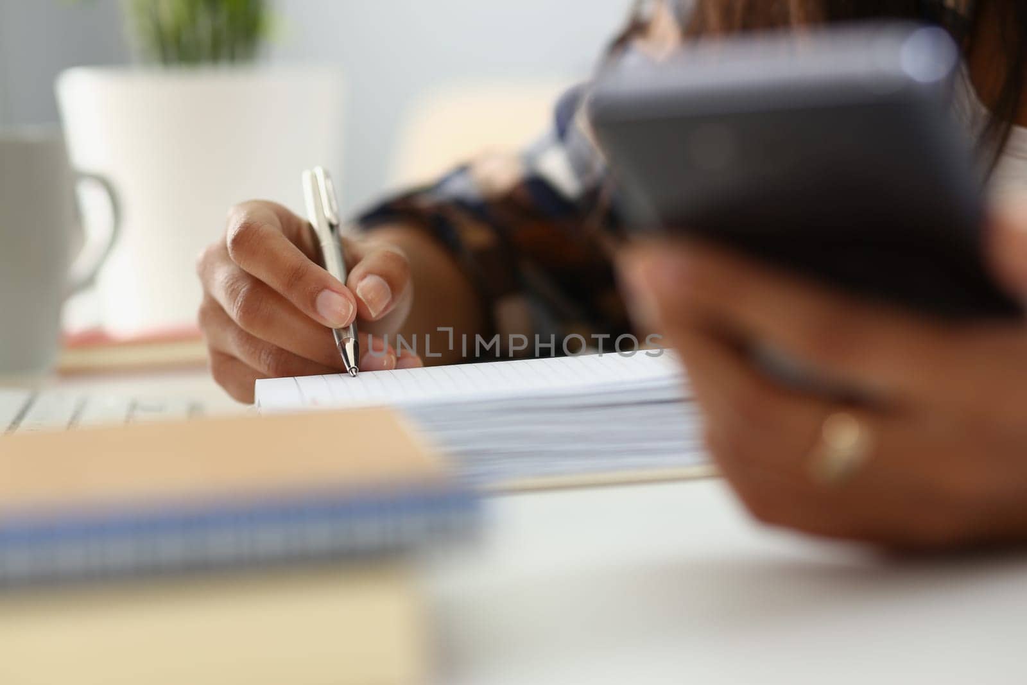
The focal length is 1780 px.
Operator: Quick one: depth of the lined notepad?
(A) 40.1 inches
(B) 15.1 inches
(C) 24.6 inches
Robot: C
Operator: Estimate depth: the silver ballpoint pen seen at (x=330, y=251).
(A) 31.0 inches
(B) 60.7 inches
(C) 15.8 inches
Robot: A
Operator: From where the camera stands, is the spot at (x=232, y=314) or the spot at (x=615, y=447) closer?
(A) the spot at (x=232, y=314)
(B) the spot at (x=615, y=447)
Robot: B
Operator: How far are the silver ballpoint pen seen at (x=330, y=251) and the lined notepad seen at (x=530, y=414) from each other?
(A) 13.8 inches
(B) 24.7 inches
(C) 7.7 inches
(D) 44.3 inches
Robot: C
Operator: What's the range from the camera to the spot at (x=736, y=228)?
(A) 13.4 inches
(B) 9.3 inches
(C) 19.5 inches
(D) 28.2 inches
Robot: C
